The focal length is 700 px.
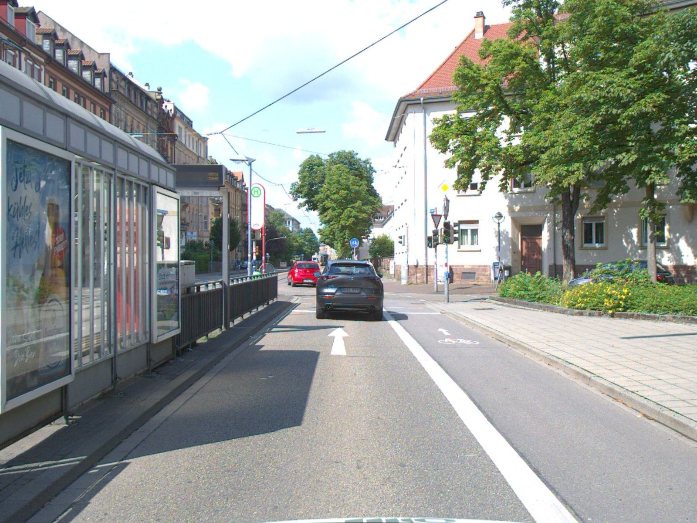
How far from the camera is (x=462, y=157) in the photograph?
35.3m

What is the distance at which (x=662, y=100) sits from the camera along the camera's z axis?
65.3 ft

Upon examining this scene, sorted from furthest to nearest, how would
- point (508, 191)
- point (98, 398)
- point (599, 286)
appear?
point (508, 191)
point (599, 286)
point (98, 398)

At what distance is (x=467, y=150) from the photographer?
33.0m

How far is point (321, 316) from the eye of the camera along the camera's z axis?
59.3 ft

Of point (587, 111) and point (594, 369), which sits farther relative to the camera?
point (587, 111)

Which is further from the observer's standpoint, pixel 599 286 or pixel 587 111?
pixel 587 111

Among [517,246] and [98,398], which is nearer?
[98,398]

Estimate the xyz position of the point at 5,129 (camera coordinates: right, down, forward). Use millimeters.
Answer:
(-2393, -880, 4948)

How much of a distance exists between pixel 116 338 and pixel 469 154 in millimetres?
27529

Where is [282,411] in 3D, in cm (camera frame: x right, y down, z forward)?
(-67, 145, 717)

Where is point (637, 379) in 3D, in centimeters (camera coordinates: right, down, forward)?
(358, 139, 862)

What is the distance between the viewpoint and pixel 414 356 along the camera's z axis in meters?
11.4

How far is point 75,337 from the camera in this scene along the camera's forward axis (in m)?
6.04

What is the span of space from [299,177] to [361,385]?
7092 cm

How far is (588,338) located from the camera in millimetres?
12800

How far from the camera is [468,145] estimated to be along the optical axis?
108 ft

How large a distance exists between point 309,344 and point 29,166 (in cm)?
818

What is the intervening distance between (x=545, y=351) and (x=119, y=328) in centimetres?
706

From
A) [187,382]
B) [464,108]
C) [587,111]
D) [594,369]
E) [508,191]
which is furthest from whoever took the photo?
[508,191]

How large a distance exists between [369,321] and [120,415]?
39.1 ft

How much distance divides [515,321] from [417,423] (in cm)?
1065

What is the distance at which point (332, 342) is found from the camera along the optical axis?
1309 cm
